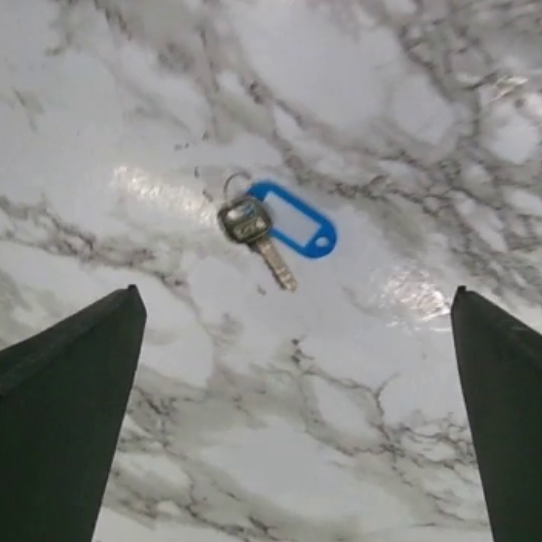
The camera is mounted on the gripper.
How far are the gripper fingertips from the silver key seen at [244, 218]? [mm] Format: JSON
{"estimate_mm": 144}

